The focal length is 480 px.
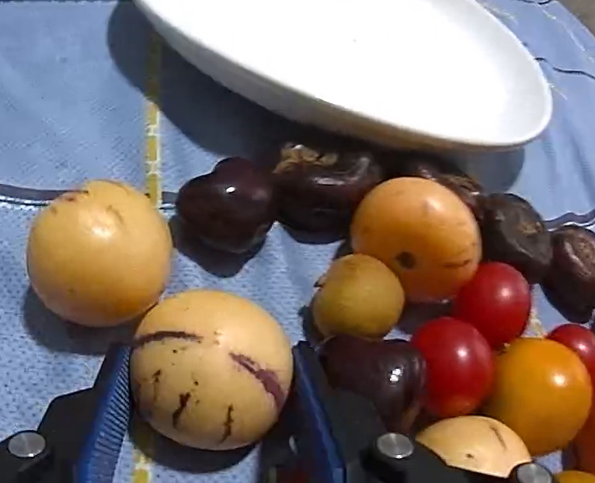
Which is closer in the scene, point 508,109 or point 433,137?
point 433,137

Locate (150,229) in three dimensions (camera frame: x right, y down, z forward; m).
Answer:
(-0.038, -0.003, 0.120)

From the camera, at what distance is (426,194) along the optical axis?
149 mm

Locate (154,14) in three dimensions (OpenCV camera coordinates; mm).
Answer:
(-57, -96, 178)

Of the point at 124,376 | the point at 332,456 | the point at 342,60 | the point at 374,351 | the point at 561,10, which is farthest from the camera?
the point at 561,10

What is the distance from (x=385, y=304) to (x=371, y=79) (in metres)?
0.15

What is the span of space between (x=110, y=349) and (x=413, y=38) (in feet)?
0.93

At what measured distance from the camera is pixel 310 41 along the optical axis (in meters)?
0.26

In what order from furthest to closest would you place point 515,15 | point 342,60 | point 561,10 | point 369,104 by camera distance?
point 561,10 > point 515,15 > point 342,60 > point 369,104

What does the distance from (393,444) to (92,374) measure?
85 millimetres

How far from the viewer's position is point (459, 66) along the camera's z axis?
293mm

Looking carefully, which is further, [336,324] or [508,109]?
[508,109]

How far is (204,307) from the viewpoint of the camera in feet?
0.36

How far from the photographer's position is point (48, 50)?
20.4cm

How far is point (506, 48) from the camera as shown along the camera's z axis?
292 mm

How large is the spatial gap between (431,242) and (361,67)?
0.473 feet

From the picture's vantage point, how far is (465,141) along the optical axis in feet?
0.59

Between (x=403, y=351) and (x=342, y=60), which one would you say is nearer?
(x=403, y=351)

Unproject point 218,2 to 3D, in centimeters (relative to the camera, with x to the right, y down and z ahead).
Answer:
(-4.2, -14.2, 25.6)

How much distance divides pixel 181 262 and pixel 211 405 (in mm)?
63

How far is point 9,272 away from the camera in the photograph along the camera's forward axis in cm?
12.9

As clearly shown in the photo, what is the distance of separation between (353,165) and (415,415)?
0.09 meters

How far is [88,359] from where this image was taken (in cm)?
12.3
